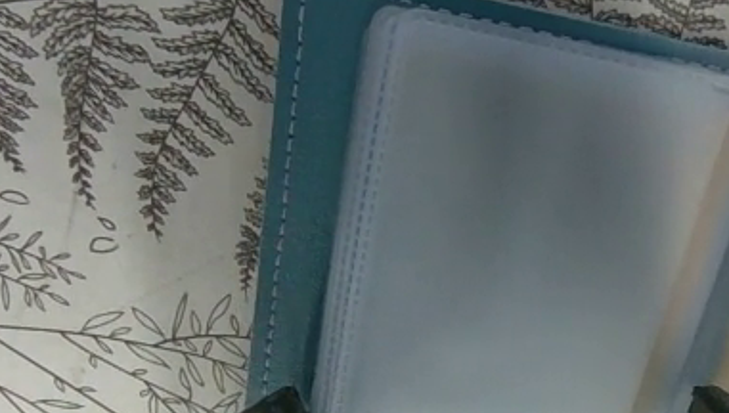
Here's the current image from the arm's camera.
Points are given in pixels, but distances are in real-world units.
Distance (the spot at (x=339, y=238), the spot at (x=599, y=16)):
5 cm.
real distance the spot at (x=722, y=356) to the spot at (x=25, y=364):
13 cm.
distance from the spot at (x=201, y=295) to the spot at (x=362, y=343):
3 cm.
the spot at (x=25, y=364) depth value:
17 cm.
the spot at (x=362, y=343) distance to camera:
14 cm.
